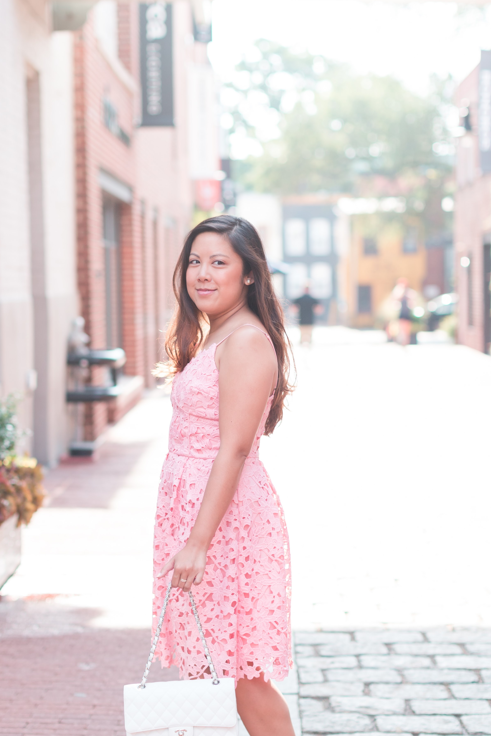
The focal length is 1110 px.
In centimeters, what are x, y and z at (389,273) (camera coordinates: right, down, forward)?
(770, -503, 5989)

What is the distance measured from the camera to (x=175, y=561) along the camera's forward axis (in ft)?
9.55

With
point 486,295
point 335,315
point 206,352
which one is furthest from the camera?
point 335,315

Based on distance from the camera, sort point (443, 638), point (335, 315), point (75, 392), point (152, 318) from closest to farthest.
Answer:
point (443, 638), point (75, 392), point (152, 318), point (335, 315)

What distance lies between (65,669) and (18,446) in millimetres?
4375

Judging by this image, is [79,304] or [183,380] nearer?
[183,380]

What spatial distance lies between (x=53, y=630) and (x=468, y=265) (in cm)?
2743

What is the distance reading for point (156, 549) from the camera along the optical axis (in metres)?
3.17

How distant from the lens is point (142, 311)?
686 inches

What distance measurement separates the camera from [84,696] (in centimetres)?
443

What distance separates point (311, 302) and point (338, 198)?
3642 cm

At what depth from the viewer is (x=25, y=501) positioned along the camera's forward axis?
5.71 meters

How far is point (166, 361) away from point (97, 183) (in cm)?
926

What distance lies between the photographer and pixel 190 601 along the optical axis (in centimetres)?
302

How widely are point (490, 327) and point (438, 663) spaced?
2414 centimetres

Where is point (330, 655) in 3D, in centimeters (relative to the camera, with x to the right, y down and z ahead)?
(38, 128, 492)

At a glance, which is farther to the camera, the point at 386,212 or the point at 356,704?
the point at 386,212

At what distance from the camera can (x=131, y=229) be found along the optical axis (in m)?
16.1

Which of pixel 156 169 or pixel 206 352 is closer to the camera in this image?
pixel 206 352

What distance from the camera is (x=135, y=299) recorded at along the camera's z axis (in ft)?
53.1

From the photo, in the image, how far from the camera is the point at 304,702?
437 centimetres

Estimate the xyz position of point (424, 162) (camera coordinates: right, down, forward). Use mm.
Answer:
(8016, -9242, 50436)

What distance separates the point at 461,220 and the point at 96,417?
2312cm
